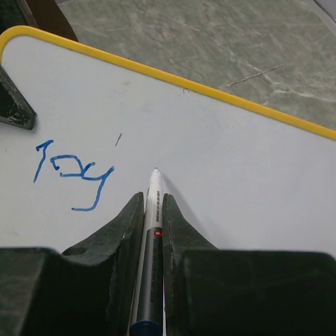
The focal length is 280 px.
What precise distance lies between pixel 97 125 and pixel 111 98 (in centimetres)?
2.4

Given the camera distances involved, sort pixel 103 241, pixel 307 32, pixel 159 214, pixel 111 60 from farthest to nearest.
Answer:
pixel 307 32, pixel 111 60, pixel 159 214, pixel 103 241

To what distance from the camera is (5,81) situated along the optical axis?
0.195 metres

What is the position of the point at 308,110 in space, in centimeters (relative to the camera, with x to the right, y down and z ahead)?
(21.8, -8.8, 42.6)

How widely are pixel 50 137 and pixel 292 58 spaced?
0.419 metres

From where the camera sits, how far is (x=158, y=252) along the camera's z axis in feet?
0.352

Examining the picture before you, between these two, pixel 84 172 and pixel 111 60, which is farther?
pixel 84 172

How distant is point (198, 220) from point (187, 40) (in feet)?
1.166

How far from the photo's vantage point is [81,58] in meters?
0.192

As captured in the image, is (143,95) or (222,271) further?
(143,95)

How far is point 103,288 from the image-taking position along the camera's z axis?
0.174 ft

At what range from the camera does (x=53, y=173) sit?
22.8 cm

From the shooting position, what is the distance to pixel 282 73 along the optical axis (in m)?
0.449

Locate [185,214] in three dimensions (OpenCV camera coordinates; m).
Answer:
(0.015, 0.038, 0.227)

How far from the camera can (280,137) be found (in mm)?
196

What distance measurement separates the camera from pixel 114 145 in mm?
214

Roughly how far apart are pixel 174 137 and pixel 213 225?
0.265ft
